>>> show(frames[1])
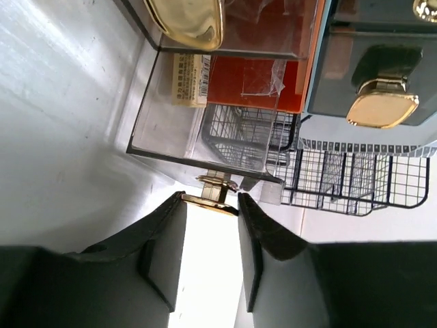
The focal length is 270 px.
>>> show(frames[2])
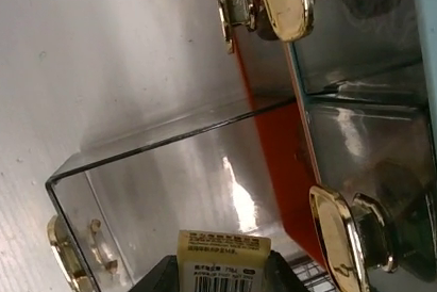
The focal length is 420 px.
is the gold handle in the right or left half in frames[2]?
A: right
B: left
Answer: B: left
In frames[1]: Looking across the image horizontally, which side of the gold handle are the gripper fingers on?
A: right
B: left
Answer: B: left
